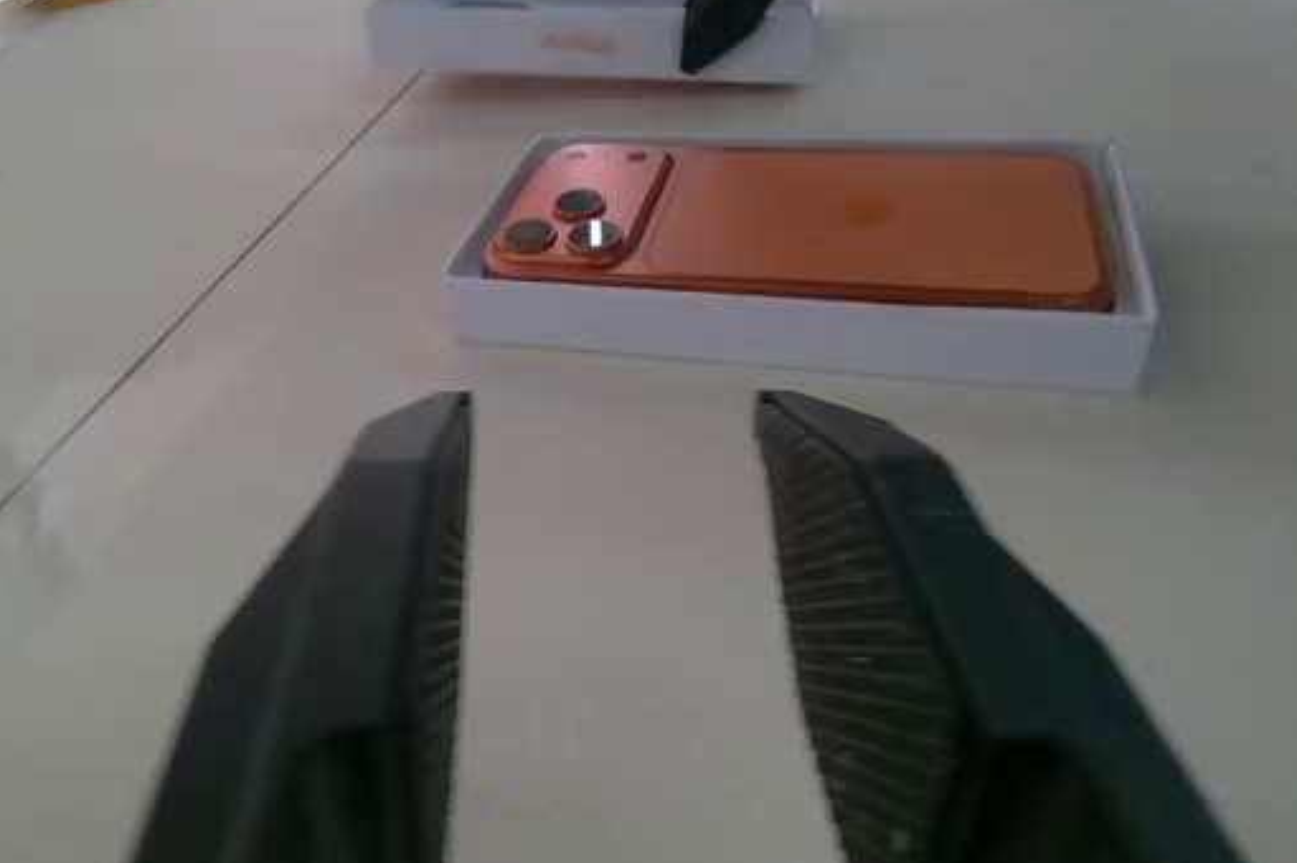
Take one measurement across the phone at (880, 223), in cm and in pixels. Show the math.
Physical size: about 15.6 cm
Edges: (510, 209), (1099, 232)
Size in the image = sqrt((1099 - 510)^2 + (232 - 209)^2) = 589 px
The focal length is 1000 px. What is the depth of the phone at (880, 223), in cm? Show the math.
Distance = focal length * physical size / size in the image = 1000 * 15.6 / 589 = 26.5 cm
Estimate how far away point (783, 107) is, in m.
0.370
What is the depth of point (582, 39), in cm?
39.4
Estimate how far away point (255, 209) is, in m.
0.380
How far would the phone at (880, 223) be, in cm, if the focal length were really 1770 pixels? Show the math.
Distance = focal length * physical size / size in the image = 1770 * 15.6 / 589 = 46.9 cm
